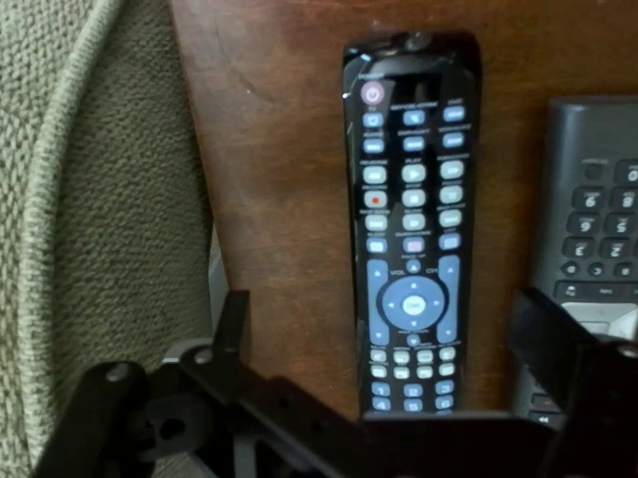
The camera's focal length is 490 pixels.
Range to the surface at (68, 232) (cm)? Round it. 14 cm
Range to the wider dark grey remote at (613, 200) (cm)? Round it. 19 cm
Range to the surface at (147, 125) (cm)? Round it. 18 cm
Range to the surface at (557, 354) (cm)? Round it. 14 cm
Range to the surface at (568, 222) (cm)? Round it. 19 cm
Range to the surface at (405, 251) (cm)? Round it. 20 cm
